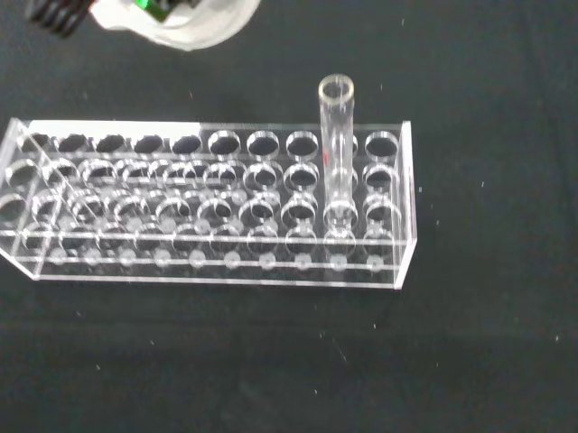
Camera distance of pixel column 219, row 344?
347 mm
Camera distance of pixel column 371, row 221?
378 mm
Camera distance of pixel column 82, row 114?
443 mm
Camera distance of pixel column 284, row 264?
368 mm
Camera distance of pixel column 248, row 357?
342 mm
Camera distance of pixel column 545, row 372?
330 mm
